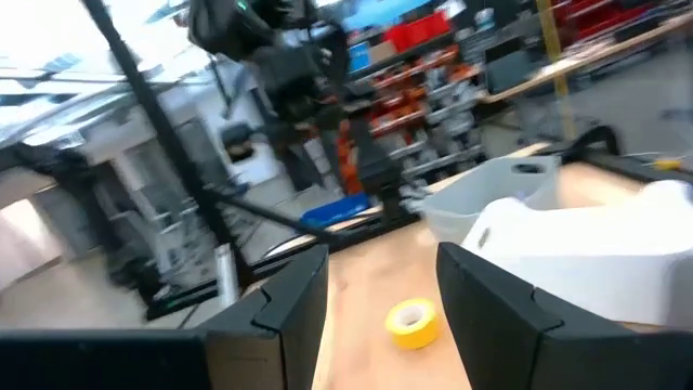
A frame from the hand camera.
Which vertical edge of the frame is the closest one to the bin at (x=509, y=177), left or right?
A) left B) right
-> B
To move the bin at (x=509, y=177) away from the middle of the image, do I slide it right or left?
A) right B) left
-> A
